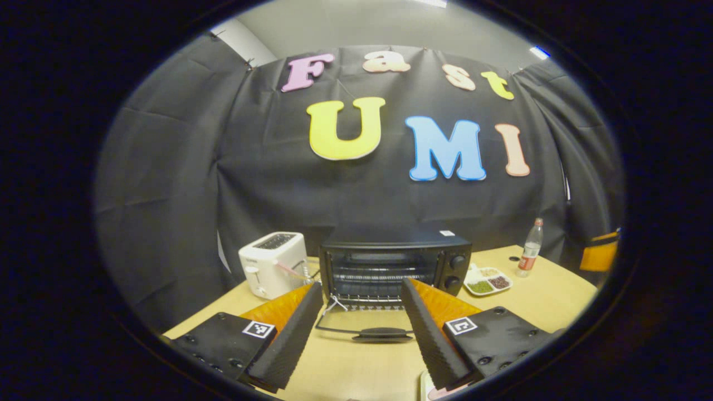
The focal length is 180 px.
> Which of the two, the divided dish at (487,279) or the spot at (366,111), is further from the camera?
The spot at (366,111)
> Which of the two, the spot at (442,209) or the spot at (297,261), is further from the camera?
The spot at (442,209)
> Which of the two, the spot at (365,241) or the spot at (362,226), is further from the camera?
The spot at (362,226)
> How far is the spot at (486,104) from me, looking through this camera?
615 millimetres
